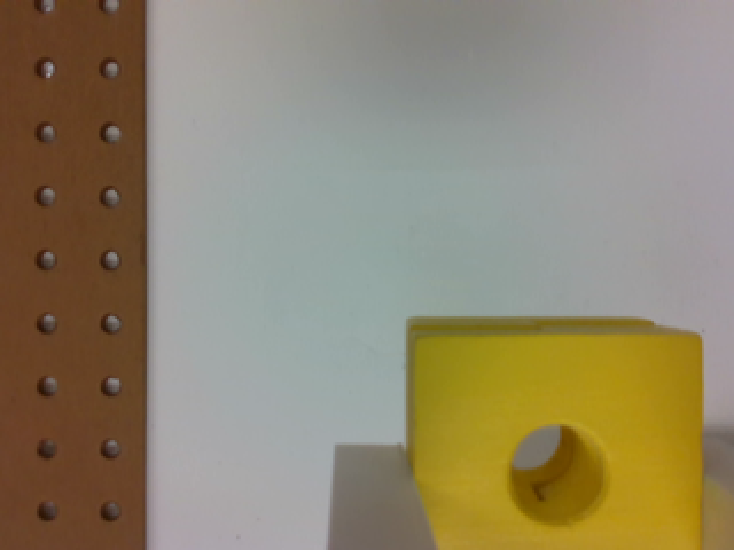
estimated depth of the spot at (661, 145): 28.4 centimetres
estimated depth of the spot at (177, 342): 28.7 centimetres
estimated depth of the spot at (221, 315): 28.6 centimetres
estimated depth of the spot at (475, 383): 11.8 centimetres
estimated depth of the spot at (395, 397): 28.7 centimetres
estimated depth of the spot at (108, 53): 28.1 centimetres
